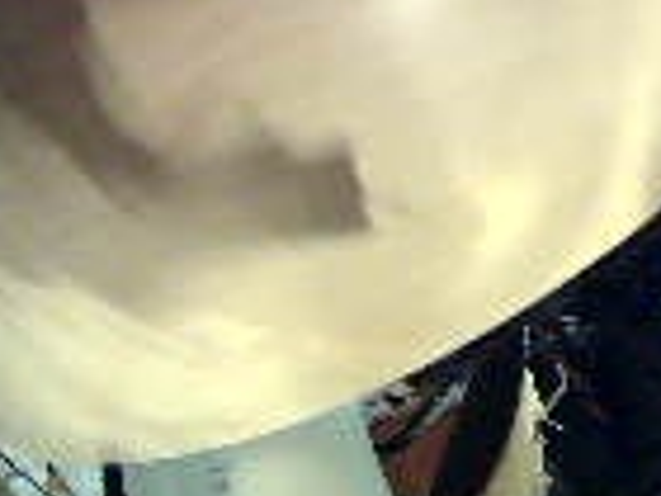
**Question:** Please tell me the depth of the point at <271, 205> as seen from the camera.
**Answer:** 9.2 centimeters

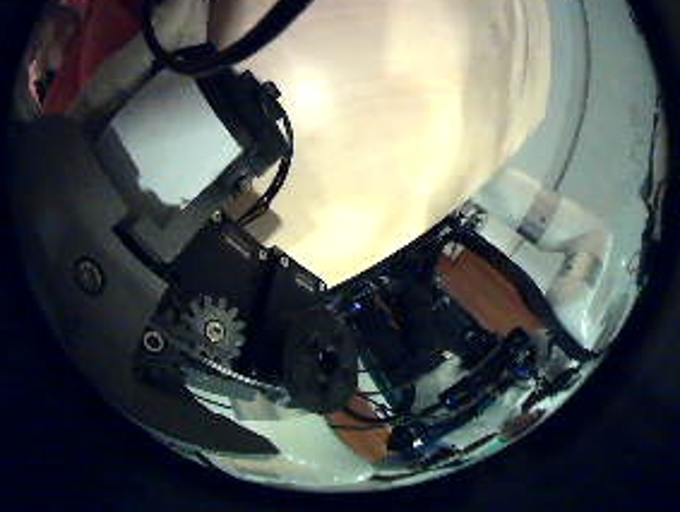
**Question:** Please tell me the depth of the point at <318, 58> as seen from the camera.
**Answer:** 4.1 centimeters

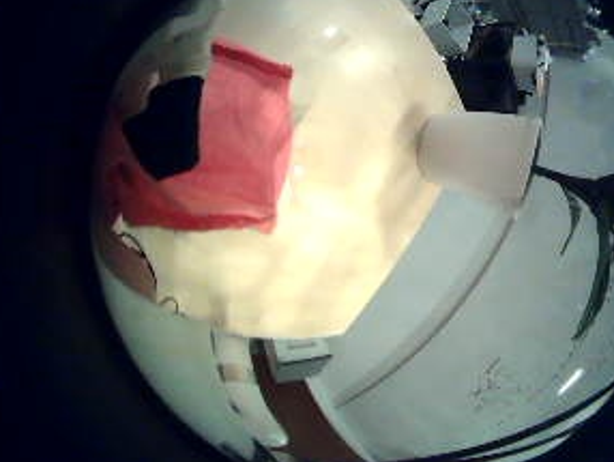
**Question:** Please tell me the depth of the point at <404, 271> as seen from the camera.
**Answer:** 76.5 centimeters

